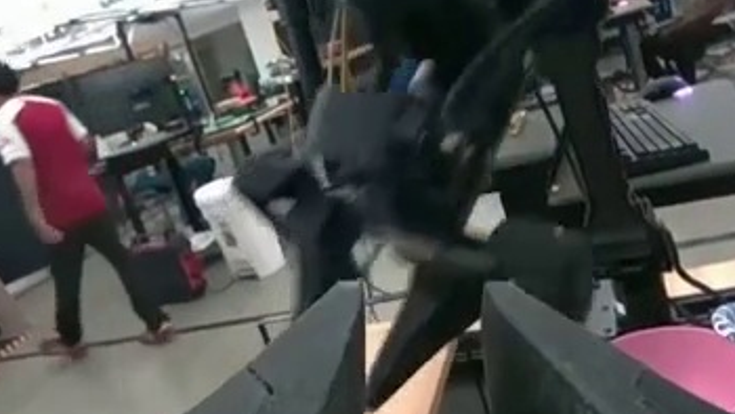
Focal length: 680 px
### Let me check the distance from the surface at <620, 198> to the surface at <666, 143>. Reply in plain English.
Around 1.7 feet, point to point.

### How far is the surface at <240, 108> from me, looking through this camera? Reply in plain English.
It's 17.8 feet away.

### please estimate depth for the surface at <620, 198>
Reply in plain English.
2.3 feet, roughly.

